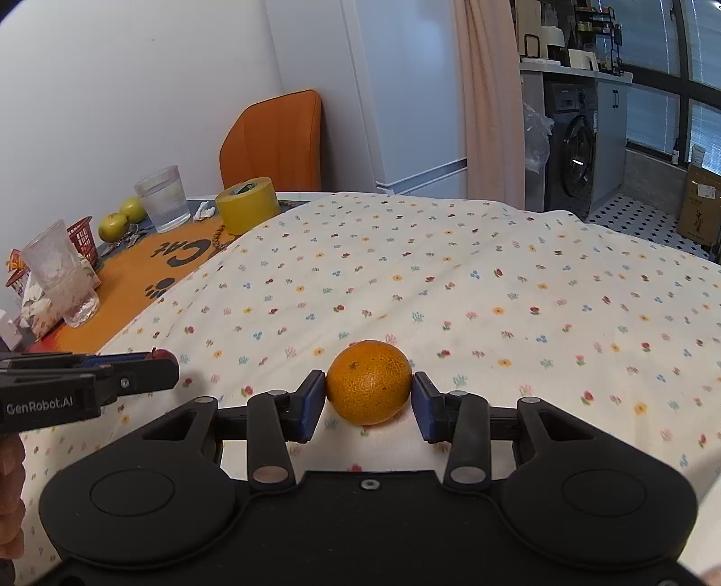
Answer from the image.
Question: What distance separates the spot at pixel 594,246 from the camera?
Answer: around 25.2 centimetres

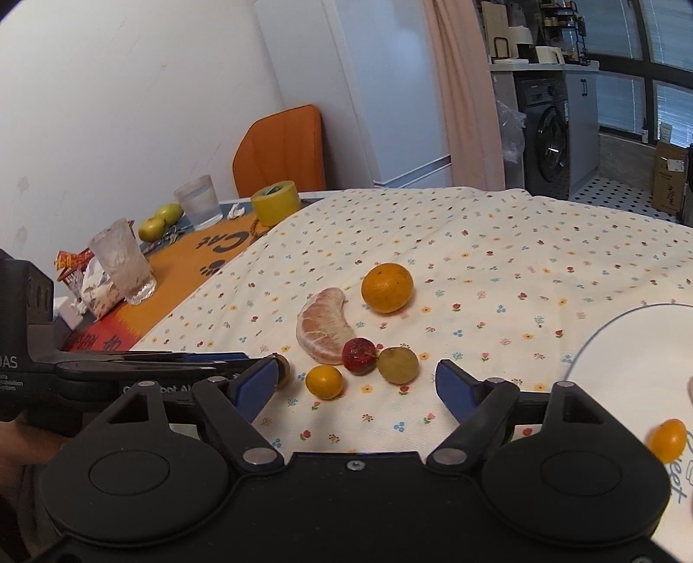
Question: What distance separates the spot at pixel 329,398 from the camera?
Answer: around 21.6 centimetres

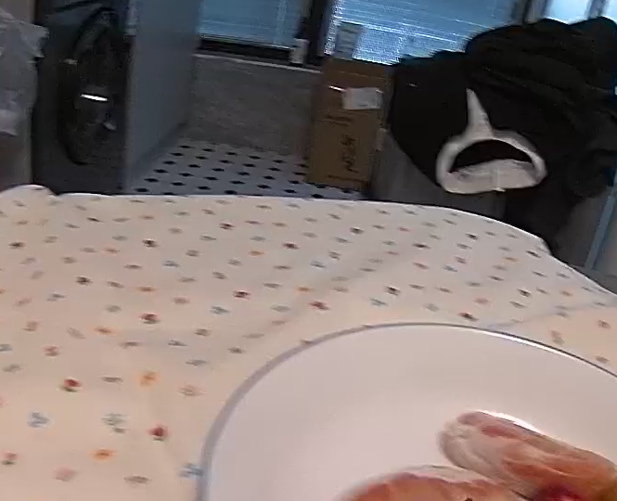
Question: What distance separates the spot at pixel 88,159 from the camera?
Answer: around 188.0 centimetres

